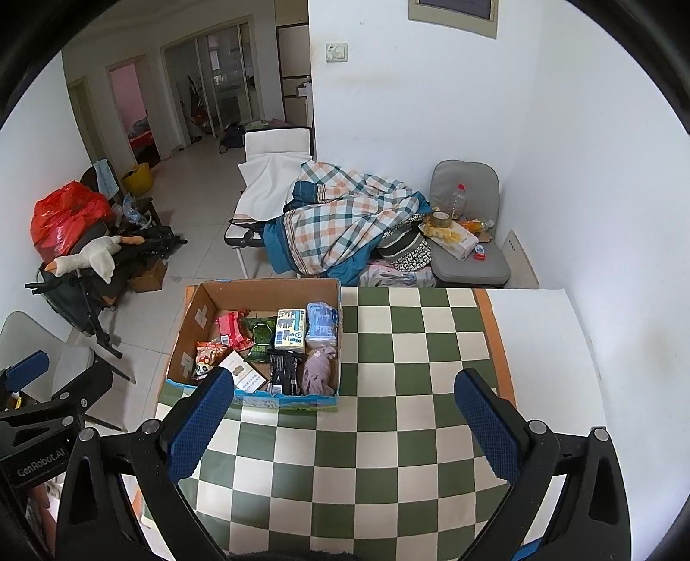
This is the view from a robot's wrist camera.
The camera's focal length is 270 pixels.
### Please compute the straight-line distance between the open cardboard box at (263, 290) and the crumpled mauve cloth at (318, 372).
225 millimeters.

### Along the viewing direction, how far away is the green-and-white checkered table at (388, 453)?
438 millimeters.

### The point at (138, 232) — depth?
1563 millimeters.

### Let me know whether the open cardboard box at (263, 290) is farther from the camera than 1000 millimeters. (yes/no)
No.

### the camera and the crumpled mauve cloth at (318, 372) less than 220 millimeters apart? (yes/no)
No.

### distance from camera to the point at (306, 151)?
1292 millimeters.

### How far is the point at (165, 263) from me, looking through this camera?
1775 millimeters.

### Please tell me the depth of the point at (354, 433) as seen from the camera.
466 millimeters.

